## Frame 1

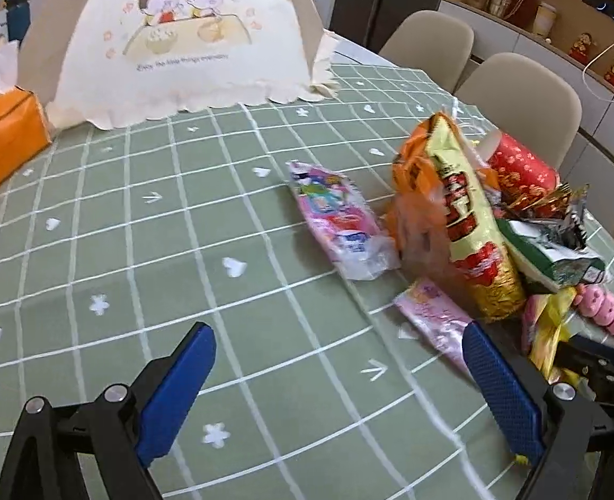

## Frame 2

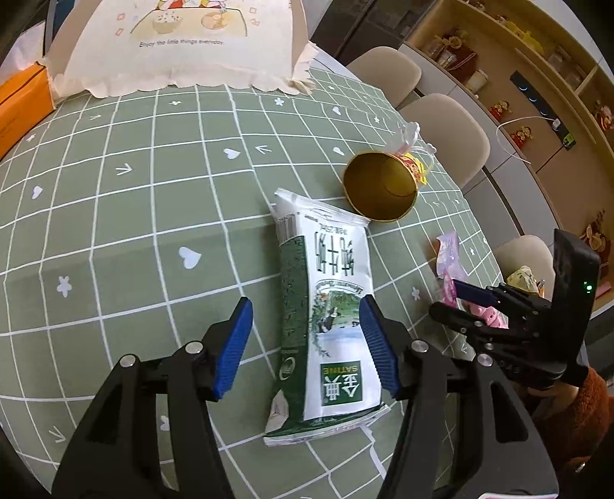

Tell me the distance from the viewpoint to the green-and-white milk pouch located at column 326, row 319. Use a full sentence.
Looking through the camera, the green-and-white milk pouch located at column 326, row 319 is about 0.134 meters away.
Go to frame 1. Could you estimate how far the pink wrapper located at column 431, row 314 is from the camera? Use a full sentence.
Measured from the camera, the pink wrapper located at column 431, row 314 is 0.207 meters away.
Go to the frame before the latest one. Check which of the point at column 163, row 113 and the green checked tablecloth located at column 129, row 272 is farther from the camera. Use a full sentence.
Of the pair the point at column 163, row 113 and the green checked tablecloth located at column 129, row 272, the one farther out is the point at column 163, row 113.
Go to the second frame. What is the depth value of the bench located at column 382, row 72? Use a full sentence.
The range from the camera to the bench located at column 382, row 72 is 0.931 meters.
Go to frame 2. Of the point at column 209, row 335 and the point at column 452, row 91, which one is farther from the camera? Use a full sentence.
Seen from the camera, of the point at column 452, row 91 and the point at column 209, row 335 the further one is the point at column 452, row 91.
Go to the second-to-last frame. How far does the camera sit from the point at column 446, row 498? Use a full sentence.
Seen from the camera, the point at column 446, row 498 lies at a depth of 0.132 meters.
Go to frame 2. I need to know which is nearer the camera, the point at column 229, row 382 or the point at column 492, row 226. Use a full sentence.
Of the point at column 229, row 382 and the point at column 492, row 226, the camera is closer to the point at column 229, row 382.
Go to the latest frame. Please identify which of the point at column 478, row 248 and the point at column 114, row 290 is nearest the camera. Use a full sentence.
Between the point at column 114, row 290 and the point at column 478, row 248, the nearer to the camera turns out to be the point at column 114, row 290.
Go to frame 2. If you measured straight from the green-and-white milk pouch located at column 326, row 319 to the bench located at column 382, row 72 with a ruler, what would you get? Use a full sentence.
Measured in 3D, the distance from the green-and-white milk pouch located at column 326, row 319 to the bench located at column 382, row 72 is 1.294 meters.
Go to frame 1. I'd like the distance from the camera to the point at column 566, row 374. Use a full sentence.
Looking through the camera, the point at column 566, row 374 is about 0.170 meters away.
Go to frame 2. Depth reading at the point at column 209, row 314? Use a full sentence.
The point at column 209, row 314 sits 0.135 meters from the camera.
